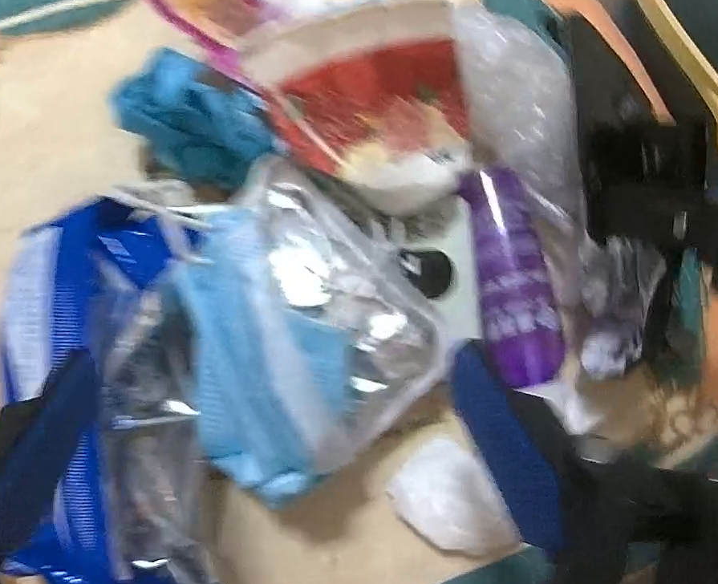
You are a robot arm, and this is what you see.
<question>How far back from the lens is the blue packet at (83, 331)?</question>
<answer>The blue packet at (83, 331) sits about 5.2 in away.</answer>
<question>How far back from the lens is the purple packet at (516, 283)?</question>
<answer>The purple packet at (516, 283) sits about 7.5 in away.</answer>
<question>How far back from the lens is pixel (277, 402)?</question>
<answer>Pixel (277, 402) sits about 5.3 in away.</answer>
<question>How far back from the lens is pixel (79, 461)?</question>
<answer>Pixel (79, 461) sits about 4.9 in away.</answer>
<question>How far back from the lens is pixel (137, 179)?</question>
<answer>Pixel (137, 179) sits about 8.1 in away.</answer>
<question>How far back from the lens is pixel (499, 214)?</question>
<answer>Pixel (499, 214) sits about 7.8 in away.</answer>
